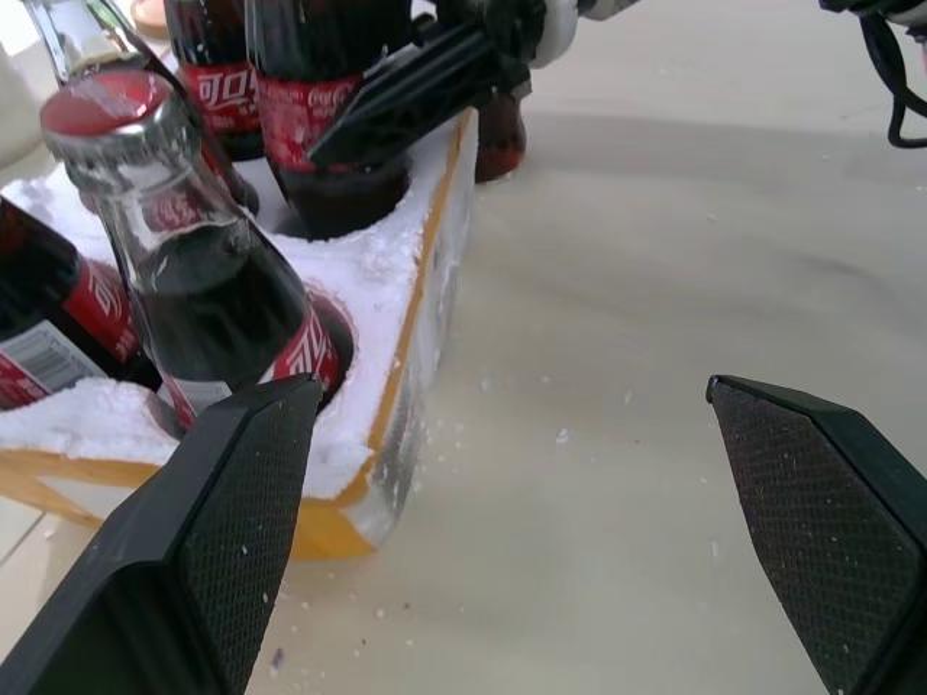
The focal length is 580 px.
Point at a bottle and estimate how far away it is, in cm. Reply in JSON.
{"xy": [226, 317], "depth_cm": 14.7}
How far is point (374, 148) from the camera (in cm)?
20.8
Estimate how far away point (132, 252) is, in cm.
13.0
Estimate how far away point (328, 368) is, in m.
0.181
